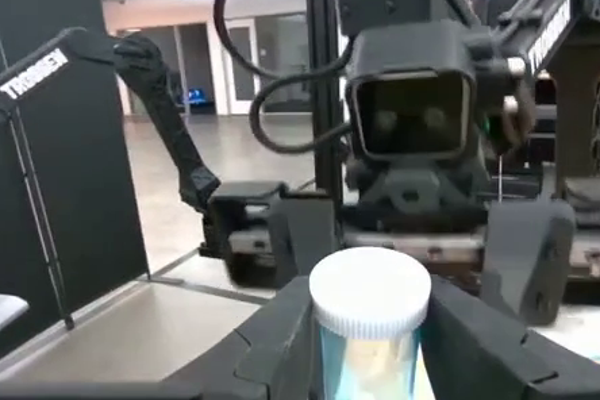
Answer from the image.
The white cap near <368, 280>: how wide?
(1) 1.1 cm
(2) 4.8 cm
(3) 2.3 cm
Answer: 3
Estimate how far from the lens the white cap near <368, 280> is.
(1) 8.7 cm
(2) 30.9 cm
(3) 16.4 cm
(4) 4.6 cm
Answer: 1
